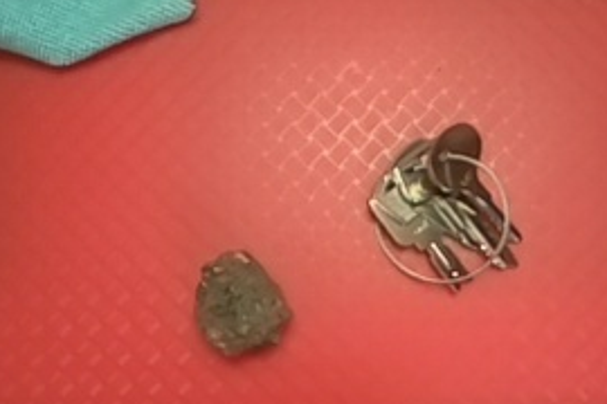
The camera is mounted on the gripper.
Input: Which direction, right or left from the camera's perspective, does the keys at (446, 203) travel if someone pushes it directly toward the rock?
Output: left
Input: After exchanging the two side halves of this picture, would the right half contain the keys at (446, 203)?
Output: no
